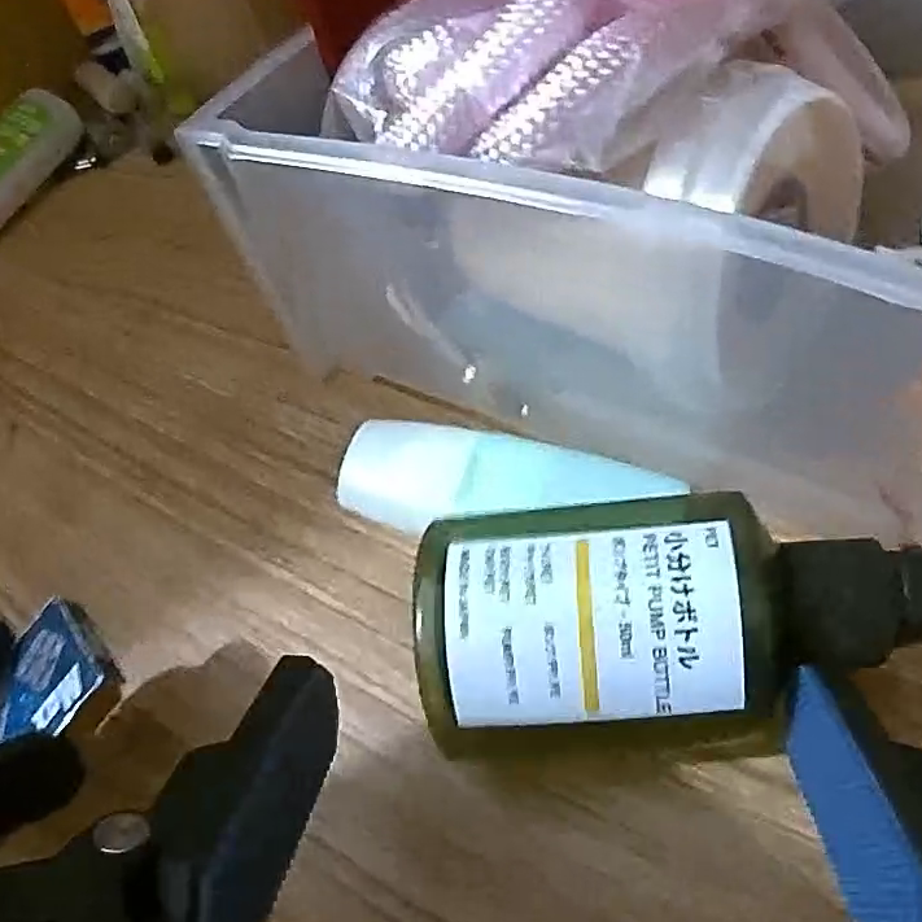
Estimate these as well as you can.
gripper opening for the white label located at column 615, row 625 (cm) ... 2.6
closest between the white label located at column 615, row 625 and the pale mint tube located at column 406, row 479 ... white label
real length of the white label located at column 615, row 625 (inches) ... 1.6
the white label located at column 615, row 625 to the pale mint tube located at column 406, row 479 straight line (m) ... 0.068
